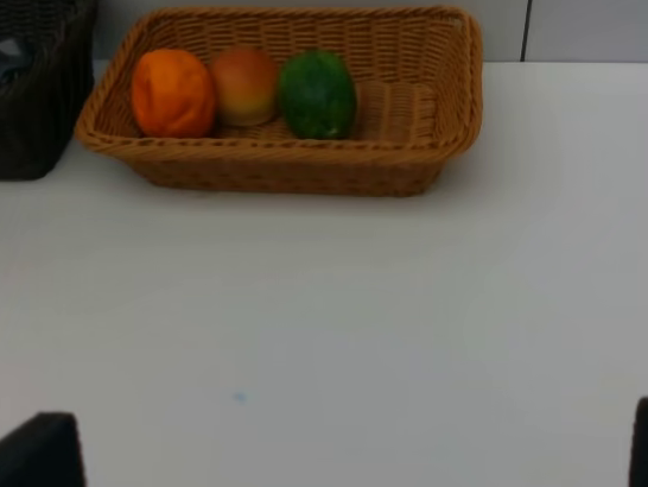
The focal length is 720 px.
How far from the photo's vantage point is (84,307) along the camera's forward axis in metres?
0.504

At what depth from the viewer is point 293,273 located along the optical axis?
509 mm

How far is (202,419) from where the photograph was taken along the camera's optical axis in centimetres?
43.4

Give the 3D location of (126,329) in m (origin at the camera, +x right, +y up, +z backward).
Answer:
(-0.132, -0.058, -0.487)

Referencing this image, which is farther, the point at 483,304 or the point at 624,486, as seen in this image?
the point at 483,304

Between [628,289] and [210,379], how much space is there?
277 millimetres

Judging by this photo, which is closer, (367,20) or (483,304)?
(483,304)

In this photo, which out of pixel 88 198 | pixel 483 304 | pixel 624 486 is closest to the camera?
pixel 624 486

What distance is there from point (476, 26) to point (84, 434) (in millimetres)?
426

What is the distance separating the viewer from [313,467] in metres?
0.408

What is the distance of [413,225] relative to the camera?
0.532 metres

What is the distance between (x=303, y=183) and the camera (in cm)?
54.7

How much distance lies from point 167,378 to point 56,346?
3.30 inches

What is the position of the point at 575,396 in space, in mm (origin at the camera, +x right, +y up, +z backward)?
(148, -90, -425)

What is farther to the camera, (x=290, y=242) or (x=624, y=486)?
(x=290, y=242)

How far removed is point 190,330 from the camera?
1.579 feet

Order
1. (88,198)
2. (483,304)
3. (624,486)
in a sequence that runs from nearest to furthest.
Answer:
(624,486) → (483,304) → (88,198)

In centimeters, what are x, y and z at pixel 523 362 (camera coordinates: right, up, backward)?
(12.3, -7.3, -44.3)

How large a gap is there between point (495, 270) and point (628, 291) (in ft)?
0.280

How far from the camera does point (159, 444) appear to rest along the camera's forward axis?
1.396ft

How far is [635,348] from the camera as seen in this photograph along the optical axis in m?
0.443

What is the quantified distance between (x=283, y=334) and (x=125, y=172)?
0.220 m

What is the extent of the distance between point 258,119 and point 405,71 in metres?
0.140
